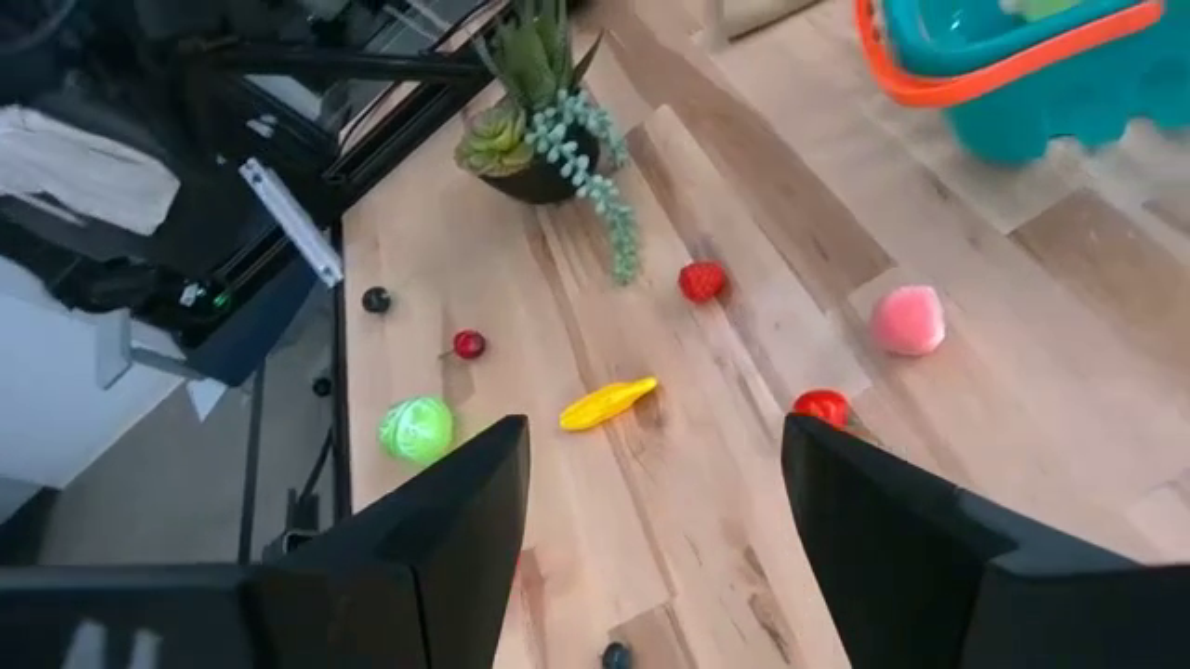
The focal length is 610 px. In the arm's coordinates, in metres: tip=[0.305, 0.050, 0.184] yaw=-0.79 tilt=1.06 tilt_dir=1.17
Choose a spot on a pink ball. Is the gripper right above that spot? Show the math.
Pink ball: at (906, 313)
Going straight down, the gripper lands at: (898, 596)
Error right in the image ~ 0.036 m
Error up in the image ~ 0.108 m
Image right, in the arm's axes = (cos(yaw), sin(yaw)) = (cos(-0.79), sin(-0.79)) = (0.704, -0.710)
Image up, in the arm's axes = (-sin(yaw), cos(yaw)) = (0.710, 0.704)
Move = error right * image right + error up * image up = 0.036 * (0.704, -0.710) + 0.108 * (0.710, 0.704) = (0.102, 0.050) m
Target = tip + move = (0.305, 0.050) + (0.102, 0.050) = (0.407, 0.100) m
Length of the move = sqrt(0.102**2 + 0.050**2) = 0.114 m
Lined up (within 0.02 m)? 0.114 >= 0.02, so no
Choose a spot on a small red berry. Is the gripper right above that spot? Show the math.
Small red berry: at (700, 277)
Going straight down, the gripper lands at: (898, 596)
Error right in the image ~ -0.060 m
Error up in the image ~ 0.172 m
Image right, in the arm's axes = (cos(yaw), sin(yaw)) = (cos(-0.79), sin(-0.79)) = (0.704, -0.710)
Image up, in the arm's axes = (-sin(yaw), cos(yaw)) = (0.710, 0.704)
Move = error right * image right + error up * image up = -0.060 * (0.704, -0.710) + 0.172 * (0.710, 0.704) = (0.080, 0.164) m
Target = tip + move = (0.305, 0.050) + (0.080, 0.164) = (0.385, 0.214) m
Length of the move = sqrt(0.080**2 + 0.164**2) = 0.182 m
Lined up (within 0.02 m)? 0.182 >= 0.02, so no
